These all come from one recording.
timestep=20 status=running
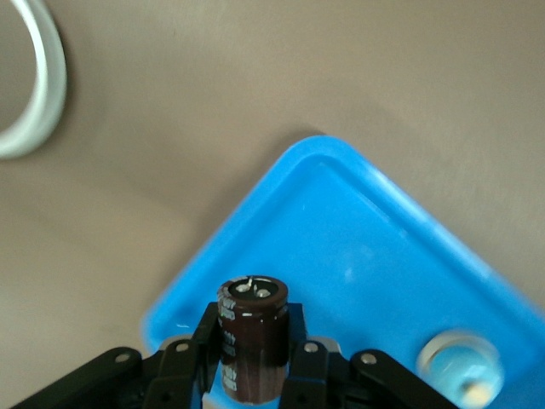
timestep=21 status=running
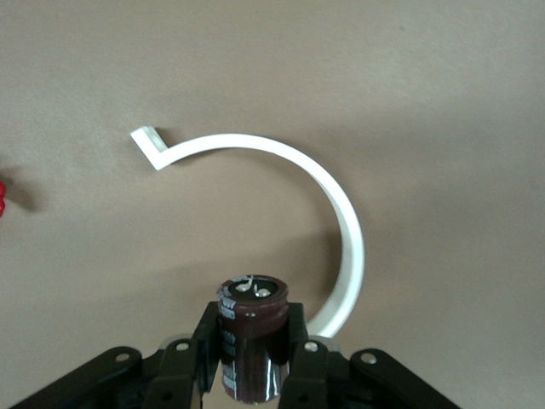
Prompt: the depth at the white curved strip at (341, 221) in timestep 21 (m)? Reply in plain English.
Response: Maybe 0.218 metres.

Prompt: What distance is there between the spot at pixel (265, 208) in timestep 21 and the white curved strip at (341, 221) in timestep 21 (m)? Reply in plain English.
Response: Close to 0.051 metres.

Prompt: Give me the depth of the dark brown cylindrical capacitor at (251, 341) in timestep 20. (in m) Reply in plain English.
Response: Its depth is about 0.127 metres.

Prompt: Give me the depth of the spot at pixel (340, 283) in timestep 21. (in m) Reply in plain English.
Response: The depth is 0.230 metres.

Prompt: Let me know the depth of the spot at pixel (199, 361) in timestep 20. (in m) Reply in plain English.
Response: Around 0.113 metres.

